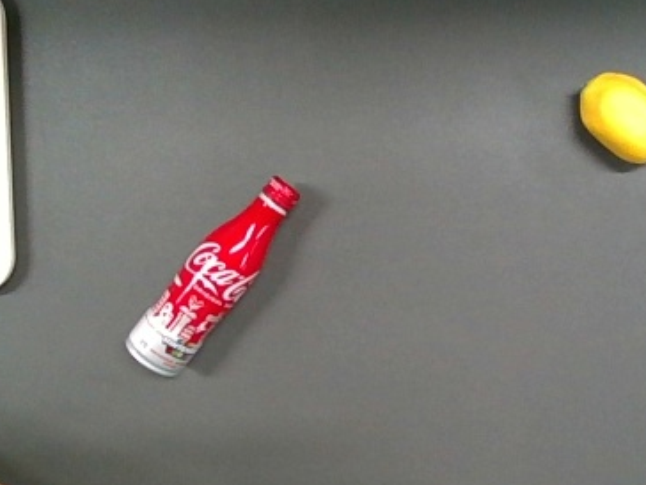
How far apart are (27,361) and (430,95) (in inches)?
16.76

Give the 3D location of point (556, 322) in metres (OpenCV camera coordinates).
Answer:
(0.200, 0.068, 0.567)

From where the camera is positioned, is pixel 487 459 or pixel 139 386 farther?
pixel 139 386

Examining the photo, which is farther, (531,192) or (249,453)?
(249,453)

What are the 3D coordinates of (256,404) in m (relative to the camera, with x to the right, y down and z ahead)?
(-0.059, 0.143, 0.605)

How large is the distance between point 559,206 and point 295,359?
0.859ft

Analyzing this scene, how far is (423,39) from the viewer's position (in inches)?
22.68

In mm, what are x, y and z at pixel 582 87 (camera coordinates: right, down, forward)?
(215, -128, 559)

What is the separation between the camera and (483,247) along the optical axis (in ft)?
1.884

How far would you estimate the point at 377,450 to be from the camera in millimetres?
592

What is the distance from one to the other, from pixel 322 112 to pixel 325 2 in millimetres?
88

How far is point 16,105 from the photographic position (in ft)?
2.048

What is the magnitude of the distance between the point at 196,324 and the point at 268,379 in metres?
0.084

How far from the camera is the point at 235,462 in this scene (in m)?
0.609

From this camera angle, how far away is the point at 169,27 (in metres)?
0.604

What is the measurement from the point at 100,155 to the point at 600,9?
1.429ft

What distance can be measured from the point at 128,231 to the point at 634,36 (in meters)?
0.456

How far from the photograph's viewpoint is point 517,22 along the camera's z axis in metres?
0.565

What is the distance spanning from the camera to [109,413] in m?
0.624

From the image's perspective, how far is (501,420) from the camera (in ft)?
1.891
